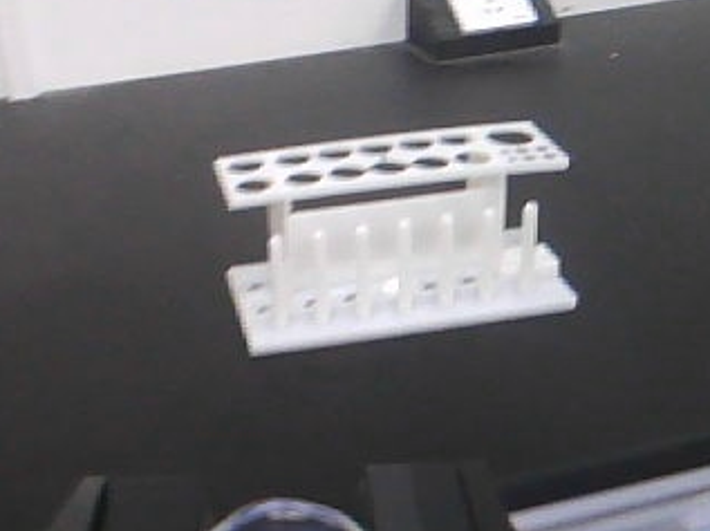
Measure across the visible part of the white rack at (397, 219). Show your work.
Actual span: about 13.5 cm
Edges: (386, 136), (413, 333)
Apparent span = sqrt((413 - 386)^2 + (333 - 136)^2) = 199 px
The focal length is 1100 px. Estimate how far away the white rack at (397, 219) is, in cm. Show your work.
Depth = focal length * actual span / apparent span = 1100 * 13.5 / 199 = 74.6 cm
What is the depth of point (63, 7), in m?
1.131
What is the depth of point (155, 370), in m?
0.679
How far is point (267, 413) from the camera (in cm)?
63.4
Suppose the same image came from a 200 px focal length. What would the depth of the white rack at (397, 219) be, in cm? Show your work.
Depth = focal length * actual span / apparent span = 200 * 13.5 / 199 = 13.6 cm
